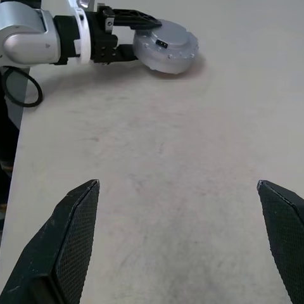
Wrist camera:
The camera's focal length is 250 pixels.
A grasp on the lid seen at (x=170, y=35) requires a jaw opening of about 8.7 cm.
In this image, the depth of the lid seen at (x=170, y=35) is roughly 32.8 cm.
